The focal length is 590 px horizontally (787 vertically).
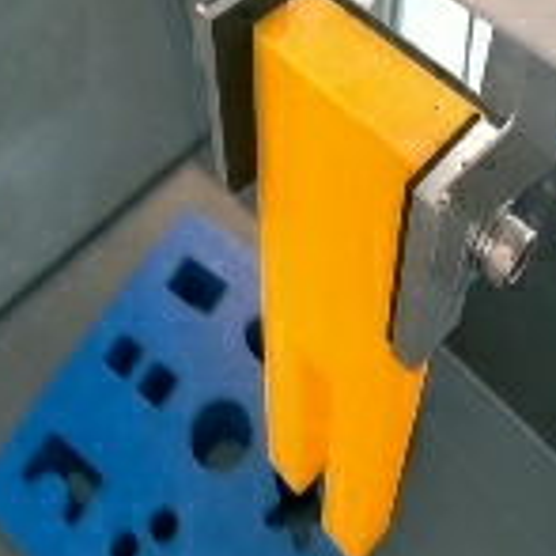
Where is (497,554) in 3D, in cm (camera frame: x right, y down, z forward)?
(15.7, 14.8, 40.3)

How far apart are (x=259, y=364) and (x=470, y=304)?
170mm

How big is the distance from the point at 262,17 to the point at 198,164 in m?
0.452

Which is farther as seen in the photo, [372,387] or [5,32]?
[5,32]

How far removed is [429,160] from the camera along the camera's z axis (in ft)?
0.387

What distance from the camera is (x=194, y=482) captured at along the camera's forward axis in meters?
0.384

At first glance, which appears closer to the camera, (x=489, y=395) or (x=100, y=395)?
(x=100, y=395)

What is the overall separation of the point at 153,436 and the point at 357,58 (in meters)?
0.308

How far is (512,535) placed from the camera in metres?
0.409

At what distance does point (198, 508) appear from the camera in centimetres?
37.5

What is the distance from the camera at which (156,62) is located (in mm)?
582

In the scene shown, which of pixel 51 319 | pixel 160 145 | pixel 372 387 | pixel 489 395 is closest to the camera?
pixel 372 387

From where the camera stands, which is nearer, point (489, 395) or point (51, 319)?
point (489, 395)

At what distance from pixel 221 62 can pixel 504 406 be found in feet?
1.270

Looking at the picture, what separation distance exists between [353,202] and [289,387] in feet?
0.276

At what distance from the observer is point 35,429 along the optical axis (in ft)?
1.334

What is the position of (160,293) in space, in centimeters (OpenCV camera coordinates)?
(-8.9, 0.9, 45.7)

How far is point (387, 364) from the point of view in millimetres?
155

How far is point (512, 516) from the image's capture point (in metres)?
0.415

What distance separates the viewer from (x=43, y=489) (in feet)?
1.264

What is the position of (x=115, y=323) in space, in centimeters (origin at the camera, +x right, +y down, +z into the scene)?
(-12.1, 2.6, 44.5)

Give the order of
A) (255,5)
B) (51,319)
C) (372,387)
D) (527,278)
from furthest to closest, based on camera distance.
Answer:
(51,319)
(527,278)
(372,387)
(255,5)

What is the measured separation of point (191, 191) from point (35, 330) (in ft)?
0.553
